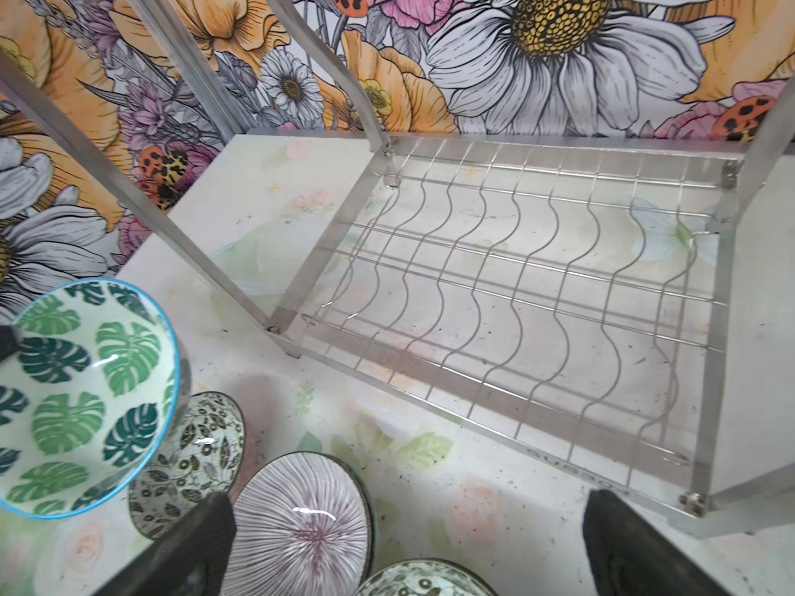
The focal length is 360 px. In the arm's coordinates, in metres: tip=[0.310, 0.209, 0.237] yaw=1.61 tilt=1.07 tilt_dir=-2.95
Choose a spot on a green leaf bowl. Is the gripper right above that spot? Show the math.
Green leaf bowl: pixel (74, 407)
Spot straight below the gripper: (482, 542)
Error right in the picture: about -0.243 m
Error up in the picture: about 0.068 m
Picture right, in the arm's axes = (cos(yaw), sin(yaw)) = (cos(1.61), sin(1.61)) = (-0.039, 0.999)
Picture up, in the arm's axes = (-sin(yaw), cos(yaw)) = (-0.999, -0.039)
Move = error right * picture right + error up * picture up = -0.243 * (-0.039, 0.999) + 0.068 * (-0.999, -0.039) = (-0.058, -0.245) m
Target = tip + move = (0.310, 0.209) + (-0.058, -0.245) = (0.252, -0.036) m
Distance to move = sqrt((-0.058)^2 + (-0.245)^2) = 0.252 m
Lined up (within 0.02 m)? 0.252 >= 0.02, so no
